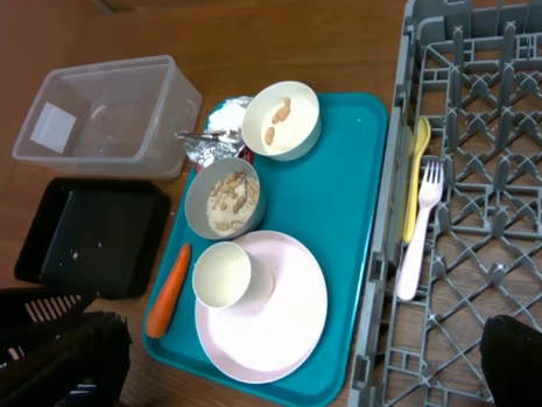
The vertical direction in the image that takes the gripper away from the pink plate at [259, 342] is up.
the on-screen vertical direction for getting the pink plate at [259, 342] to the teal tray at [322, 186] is up
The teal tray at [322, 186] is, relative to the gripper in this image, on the right.
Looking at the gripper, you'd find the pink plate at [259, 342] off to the left in this shot.
